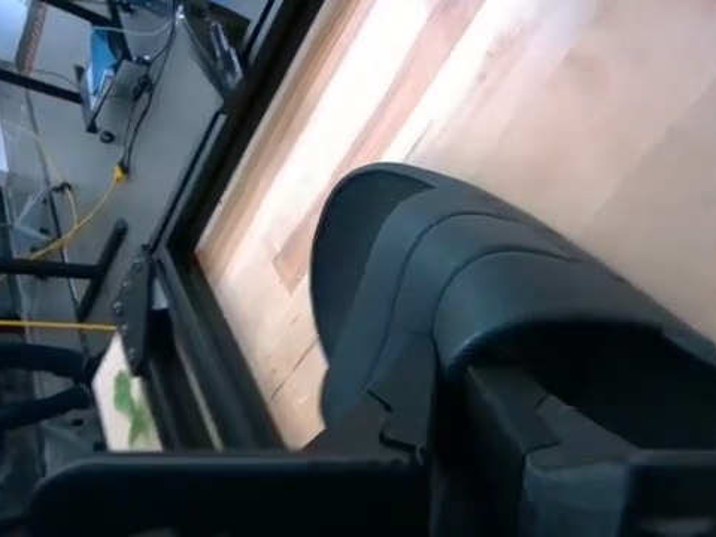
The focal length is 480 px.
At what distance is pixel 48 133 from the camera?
12.399ft

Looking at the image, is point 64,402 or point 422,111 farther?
point 64,402

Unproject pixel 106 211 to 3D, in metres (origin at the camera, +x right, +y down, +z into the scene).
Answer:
(-1.482, -0.341, 3.025)

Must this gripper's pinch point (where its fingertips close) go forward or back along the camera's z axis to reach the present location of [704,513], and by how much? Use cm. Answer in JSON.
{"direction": "back", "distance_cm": 7.5}

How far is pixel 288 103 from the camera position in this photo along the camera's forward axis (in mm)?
275

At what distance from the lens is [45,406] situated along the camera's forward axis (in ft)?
8.24

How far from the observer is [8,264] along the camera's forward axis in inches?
109.68

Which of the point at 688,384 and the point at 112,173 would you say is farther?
the point at 112,173

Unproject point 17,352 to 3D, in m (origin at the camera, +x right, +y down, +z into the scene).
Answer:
(-1.745, 0.436, 2.654)

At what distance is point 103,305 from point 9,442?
811 mm

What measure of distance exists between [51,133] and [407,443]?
173.38 inches

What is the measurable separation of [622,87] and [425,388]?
138 millimetres

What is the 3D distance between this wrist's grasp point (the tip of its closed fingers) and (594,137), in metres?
0.10

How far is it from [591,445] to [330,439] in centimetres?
3.3

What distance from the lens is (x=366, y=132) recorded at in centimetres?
23.3

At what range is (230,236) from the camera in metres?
0.31

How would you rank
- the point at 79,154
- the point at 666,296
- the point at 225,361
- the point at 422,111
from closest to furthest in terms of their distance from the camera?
the point at 666,296
the point at 422,111
the point at 225,361
the point at 79,154

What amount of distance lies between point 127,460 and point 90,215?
3.52m

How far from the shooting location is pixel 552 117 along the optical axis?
6.80 inches

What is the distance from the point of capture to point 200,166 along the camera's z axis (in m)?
0.31

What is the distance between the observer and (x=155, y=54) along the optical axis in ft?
8.95

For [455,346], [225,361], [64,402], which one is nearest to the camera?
[455,346]

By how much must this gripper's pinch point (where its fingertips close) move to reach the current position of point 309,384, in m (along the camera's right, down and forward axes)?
(-0.045, 0.038, 0.137)

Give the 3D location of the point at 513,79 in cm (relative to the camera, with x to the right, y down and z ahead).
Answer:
(6.1, -7.4, 18.5)

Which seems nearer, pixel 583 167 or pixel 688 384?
pixel 688 384

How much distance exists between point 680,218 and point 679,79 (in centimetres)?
4.4

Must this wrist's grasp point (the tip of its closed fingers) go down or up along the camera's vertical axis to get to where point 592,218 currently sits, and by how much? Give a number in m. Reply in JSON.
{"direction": "up", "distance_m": 0.037}
